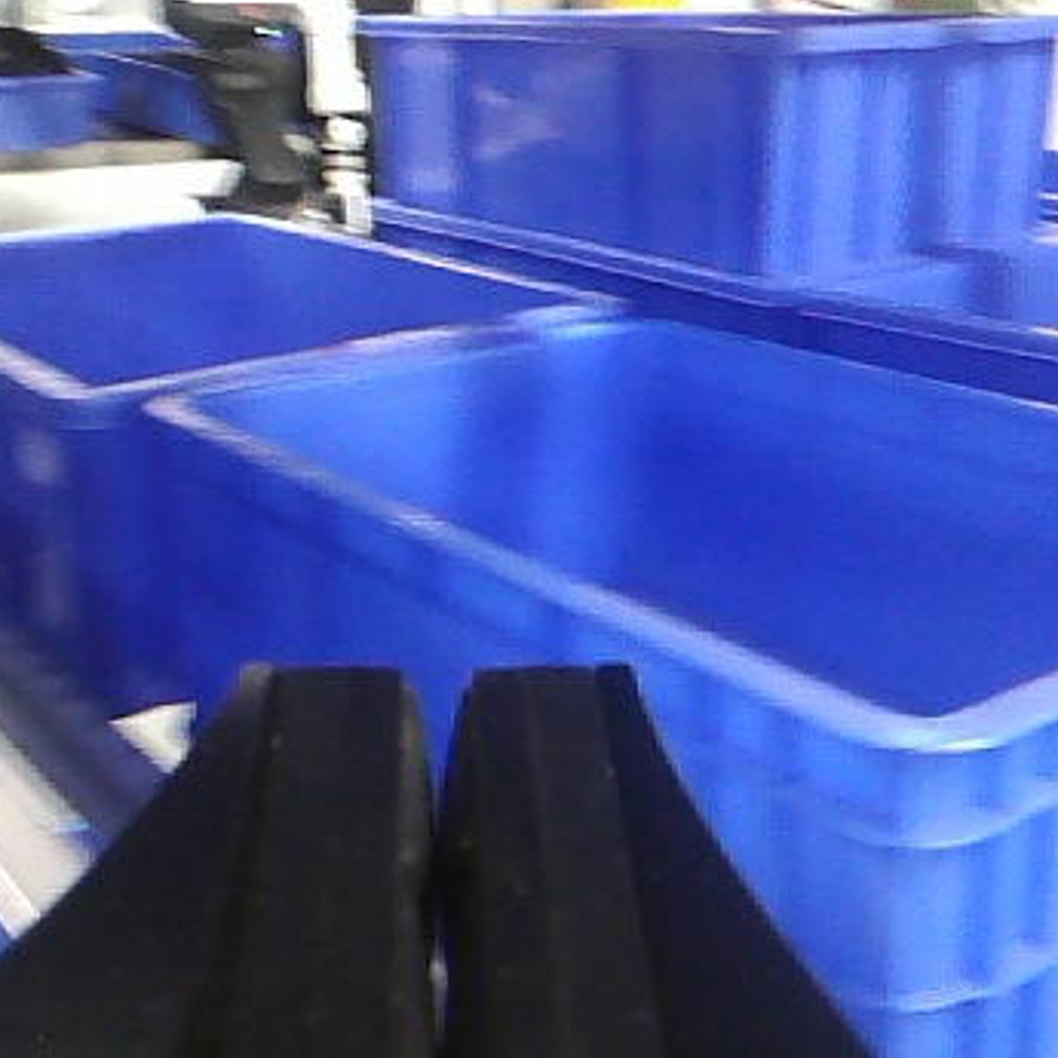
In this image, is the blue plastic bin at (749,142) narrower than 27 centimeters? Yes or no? yes
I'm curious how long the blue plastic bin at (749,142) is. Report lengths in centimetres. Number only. 49.4
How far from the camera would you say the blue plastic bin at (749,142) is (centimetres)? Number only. 91.3
